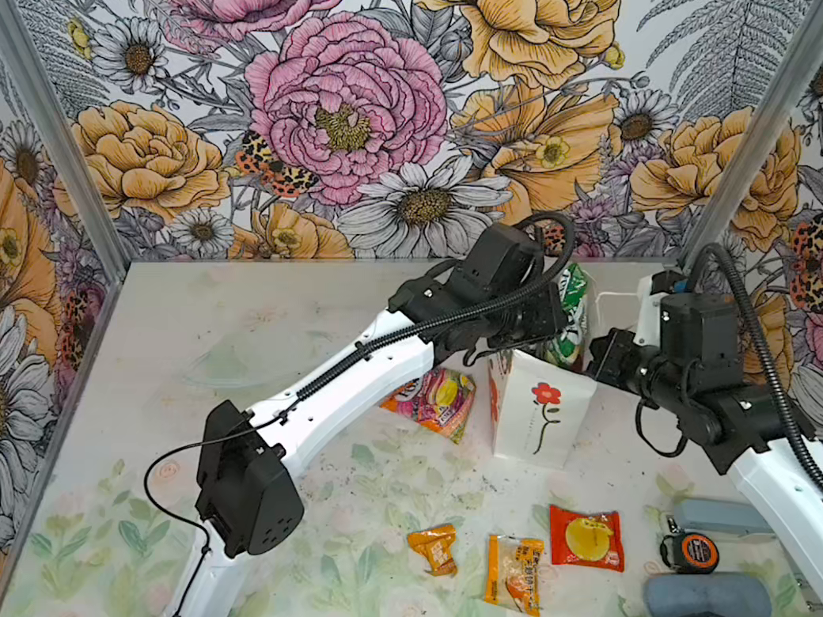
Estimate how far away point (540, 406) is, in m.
0.819
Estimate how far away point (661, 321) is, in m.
0.606
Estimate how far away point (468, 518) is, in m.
0.898
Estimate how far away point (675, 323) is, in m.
0.588
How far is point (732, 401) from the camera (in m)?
0.532
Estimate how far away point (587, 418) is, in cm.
80.7
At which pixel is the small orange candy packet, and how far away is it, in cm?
(434, 543), 85.5 cm
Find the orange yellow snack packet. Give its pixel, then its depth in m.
(513, 565), 0.836 m
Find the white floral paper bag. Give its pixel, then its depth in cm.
(537, 405), 82.0 cm
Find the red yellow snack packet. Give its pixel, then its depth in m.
(594, 540), 0.863 m
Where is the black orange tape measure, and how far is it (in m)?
(691, 553), 0.834 m
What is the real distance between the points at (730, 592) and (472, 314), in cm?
58.4
